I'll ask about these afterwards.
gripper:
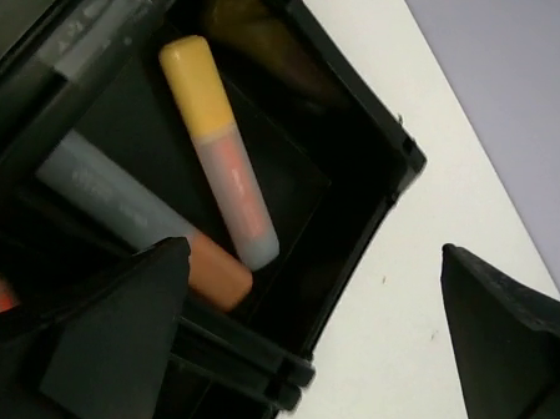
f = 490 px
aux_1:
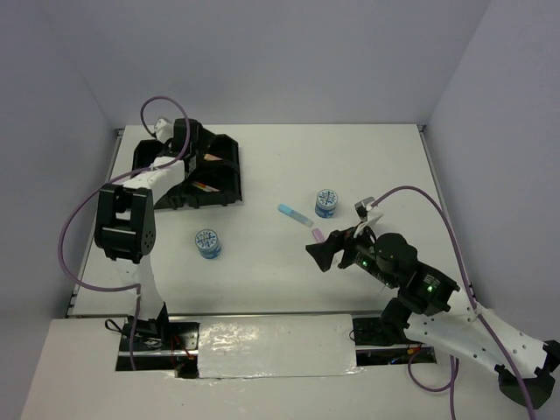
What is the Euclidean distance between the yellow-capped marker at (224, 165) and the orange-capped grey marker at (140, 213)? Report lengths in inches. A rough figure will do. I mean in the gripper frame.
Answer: 2
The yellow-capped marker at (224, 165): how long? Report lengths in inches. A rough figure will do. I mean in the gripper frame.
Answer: 5
